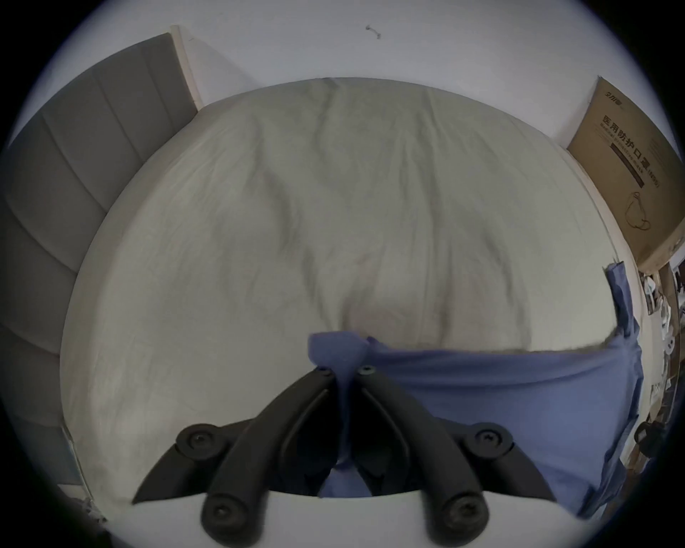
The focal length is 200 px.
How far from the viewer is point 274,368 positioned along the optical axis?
0.11m

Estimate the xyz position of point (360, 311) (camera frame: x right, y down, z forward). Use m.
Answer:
(0.010, 0.022, 0.121)

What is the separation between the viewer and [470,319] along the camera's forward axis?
11.6 centimetres

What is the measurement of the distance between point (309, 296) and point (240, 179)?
0.15m

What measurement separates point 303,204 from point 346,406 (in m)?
0.15

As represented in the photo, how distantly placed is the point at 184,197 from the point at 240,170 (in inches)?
3.03

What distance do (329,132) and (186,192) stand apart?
193 mm

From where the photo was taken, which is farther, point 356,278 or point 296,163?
point 296,163

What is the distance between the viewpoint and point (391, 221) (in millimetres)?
150

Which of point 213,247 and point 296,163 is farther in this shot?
point 296,163

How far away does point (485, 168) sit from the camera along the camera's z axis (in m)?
0.19

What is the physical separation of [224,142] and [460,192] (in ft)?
1.07

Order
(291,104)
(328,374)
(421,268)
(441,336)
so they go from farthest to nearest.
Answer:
(291,104), (421,268), (441,336), (328,374)

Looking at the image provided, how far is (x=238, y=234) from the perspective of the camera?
14.9cm

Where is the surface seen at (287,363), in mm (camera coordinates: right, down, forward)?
(-32, 51, 108)

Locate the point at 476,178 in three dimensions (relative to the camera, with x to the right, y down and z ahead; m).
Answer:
(0.150, -0.108, 0.179)

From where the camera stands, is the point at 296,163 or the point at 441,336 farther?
the point at 296,163

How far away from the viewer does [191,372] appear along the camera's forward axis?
10.3 centimetres

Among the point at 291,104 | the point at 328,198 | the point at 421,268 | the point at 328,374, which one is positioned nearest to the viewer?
the point at 328,374

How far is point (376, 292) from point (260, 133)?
0.906ft

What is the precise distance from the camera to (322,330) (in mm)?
117

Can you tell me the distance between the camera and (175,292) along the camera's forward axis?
0.421 ft

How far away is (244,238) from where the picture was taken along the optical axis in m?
0.15
